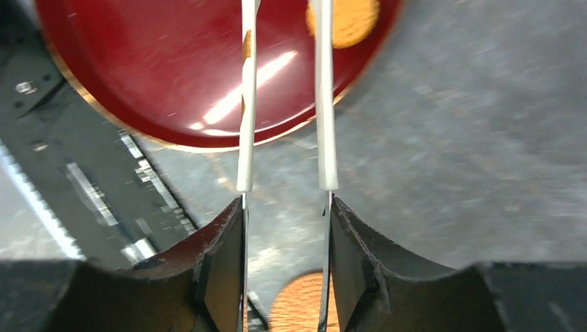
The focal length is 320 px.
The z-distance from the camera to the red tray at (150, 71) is 27.4 centimeters.
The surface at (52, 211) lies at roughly 30.6 centimeters from the camera.
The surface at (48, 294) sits 3.2 centimeters from the camera.
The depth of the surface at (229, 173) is 27.7 centimeters.
